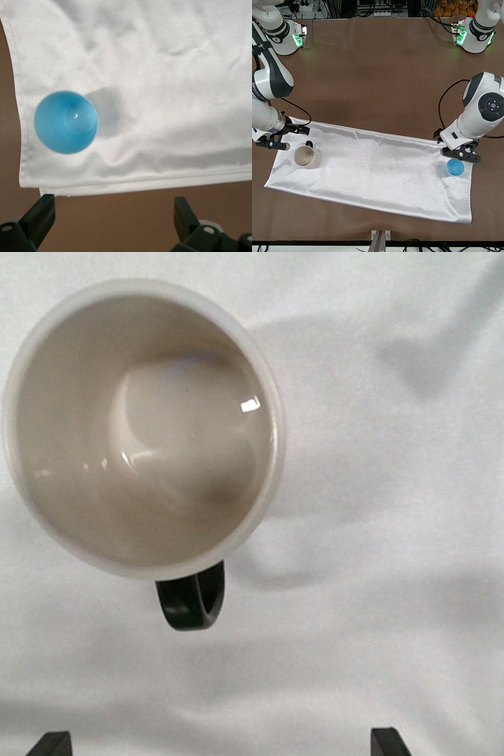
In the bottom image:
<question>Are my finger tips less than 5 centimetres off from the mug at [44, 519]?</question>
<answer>No.</answer>
